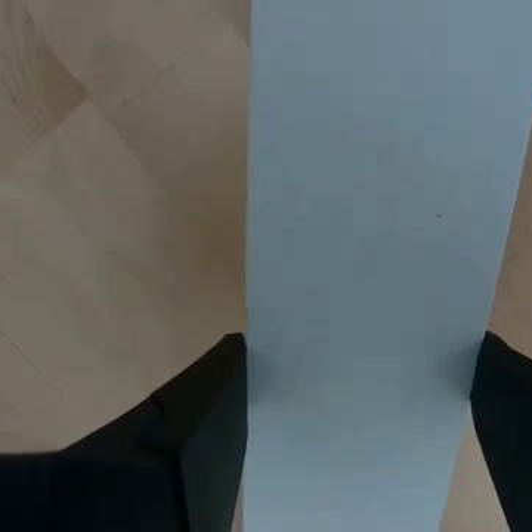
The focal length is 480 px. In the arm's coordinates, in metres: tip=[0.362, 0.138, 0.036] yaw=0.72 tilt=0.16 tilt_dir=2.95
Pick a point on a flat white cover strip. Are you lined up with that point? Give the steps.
Flat white cover strip: pixel (387, 192)
Going straight down, the gripper lands at: (355, 349)
Offset right in the picture ≈ 0.005 m
Offset up in the picture ≈ 0.036 m
Picture right, in the arm's axes = (cos(yaw), sin(yaw)) = (cos(0.72), sin(0.72)) = (0.752, 0.659)
Picture up, in the arm's axes = (-sin(yaw), cos(yaw)) = (-0.659, 0.752)
Move = offset right × picture right + offset up × picture up = 0.005 × (0.752, 0.659) + 0.036 × (-0.659, 0.752) = (-0.020, 0.030) m
New position = tip + move = (0.362, 0.138) + (-0.020, 0.030) = (0.342, 0.168) m
Distance to move = √((-0.020)² + 0.030²) = 0.036 m
Lined up (within 0.02 m)? 0.036 ≥ 0.02, so no
